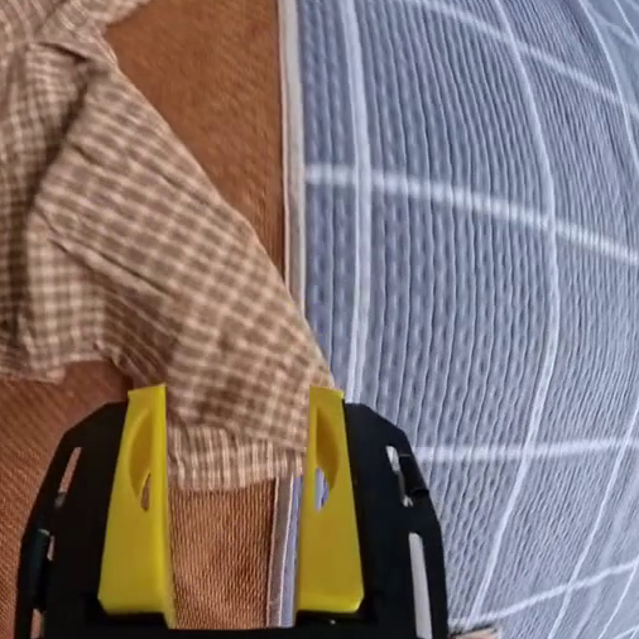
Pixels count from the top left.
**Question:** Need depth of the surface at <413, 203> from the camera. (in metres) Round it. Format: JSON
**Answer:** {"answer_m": 0.24}

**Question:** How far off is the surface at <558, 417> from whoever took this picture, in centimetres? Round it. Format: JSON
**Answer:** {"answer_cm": 28}

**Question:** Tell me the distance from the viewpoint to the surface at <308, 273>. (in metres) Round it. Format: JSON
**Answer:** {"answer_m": 0.23}

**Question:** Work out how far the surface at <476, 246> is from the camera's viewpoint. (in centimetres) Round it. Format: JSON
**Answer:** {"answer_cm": 25}

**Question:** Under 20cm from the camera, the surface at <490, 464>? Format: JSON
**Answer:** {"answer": false}

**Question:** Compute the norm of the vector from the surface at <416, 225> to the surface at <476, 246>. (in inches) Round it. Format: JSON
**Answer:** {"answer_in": 2}

